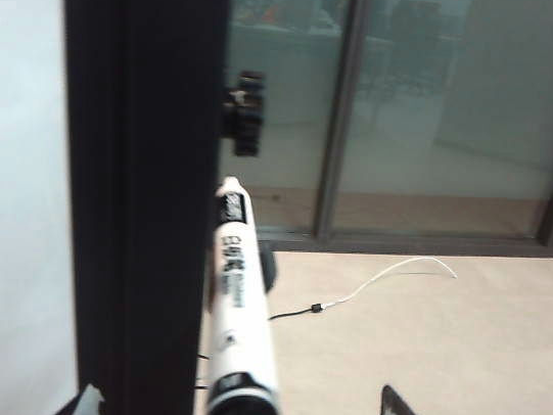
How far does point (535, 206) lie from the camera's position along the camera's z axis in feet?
6.852

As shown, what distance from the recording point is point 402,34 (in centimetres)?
167.4

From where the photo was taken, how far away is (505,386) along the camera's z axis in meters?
1.373

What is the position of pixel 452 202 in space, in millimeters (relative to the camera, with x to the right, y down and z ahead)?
(768, -20, 2023)

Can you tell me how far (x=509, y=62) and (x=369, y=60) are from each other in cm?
55.3

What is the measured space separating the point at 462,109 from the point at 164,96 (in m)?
1.926

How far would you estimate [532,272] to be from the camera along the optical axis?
2.032 metres

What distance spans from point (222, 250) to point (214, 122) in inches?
2.01

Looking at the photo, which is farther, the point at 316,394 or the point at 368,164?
the point at 368,164

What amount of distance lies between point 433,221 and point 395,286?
1.376 ft

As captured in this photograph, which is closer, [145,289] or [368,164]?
[145,289]

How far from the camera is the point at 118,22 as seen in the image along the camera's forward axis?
99 mm

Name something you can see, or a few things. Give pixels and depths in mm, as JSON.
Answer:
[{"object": "dark frame post", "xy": [150, 203], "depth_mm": 111}]

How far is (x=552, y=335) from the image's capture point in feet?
5.364

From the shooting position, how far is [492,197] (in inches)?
80.19

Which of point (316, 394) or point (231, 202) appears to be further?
point (316, 394)

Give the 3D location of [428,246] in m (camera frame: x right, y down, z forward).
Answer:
(0.677, 0.175, 2.056)

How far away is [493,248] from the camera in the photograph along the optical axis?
2.110 meters
